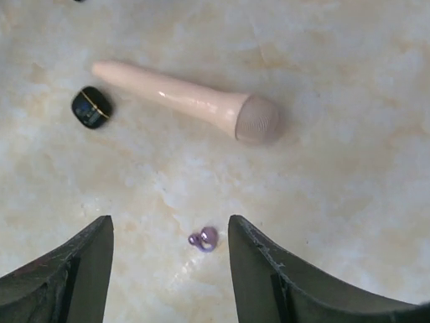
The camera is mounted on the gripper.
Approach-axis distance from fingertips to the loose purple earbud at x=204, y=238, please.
12.0 centimetres
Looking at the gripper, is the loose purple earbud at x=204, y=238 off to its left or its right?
right
